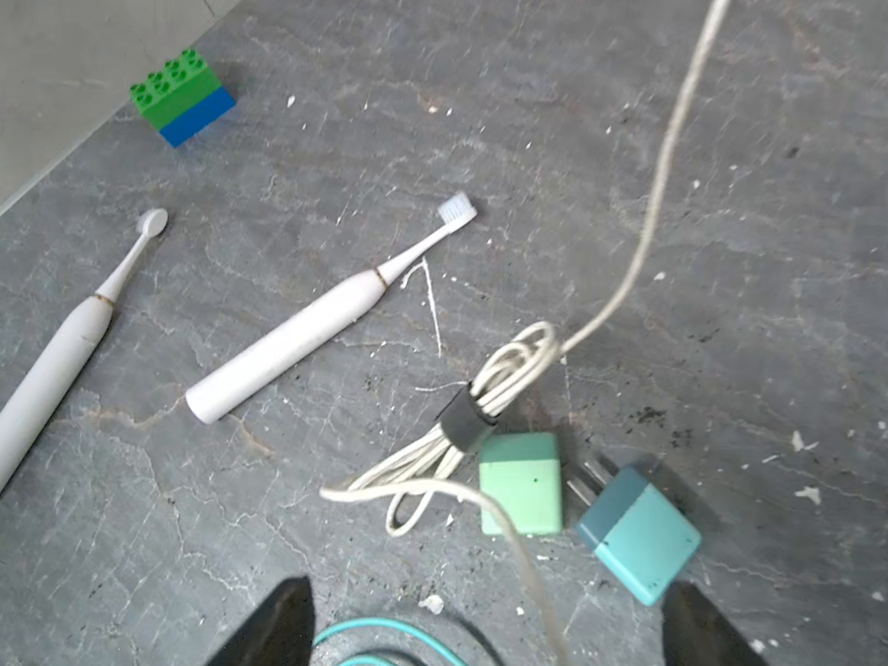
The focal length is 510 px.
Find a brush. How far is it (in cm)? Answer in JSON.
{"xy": [339, 307], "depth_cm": 32.1}
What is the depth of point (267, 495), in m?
0.302
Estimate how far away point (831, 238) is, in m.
0.308
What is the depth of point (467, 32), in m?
0.433
